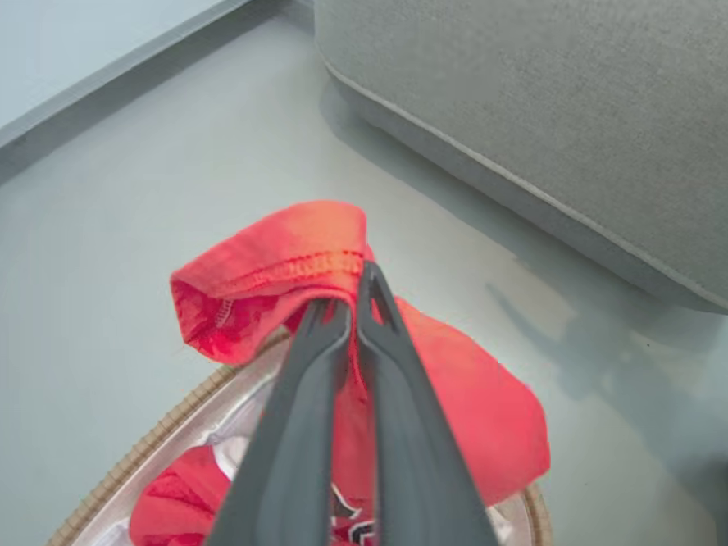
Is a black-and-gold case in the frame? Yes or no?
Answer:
No
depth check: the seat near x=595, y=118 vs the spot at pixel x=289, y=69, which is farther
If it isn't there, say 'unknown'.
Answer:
spot at pixel x=289, y=69
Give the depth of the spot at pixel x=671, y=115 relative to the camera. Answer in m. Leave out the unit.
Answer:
0.276
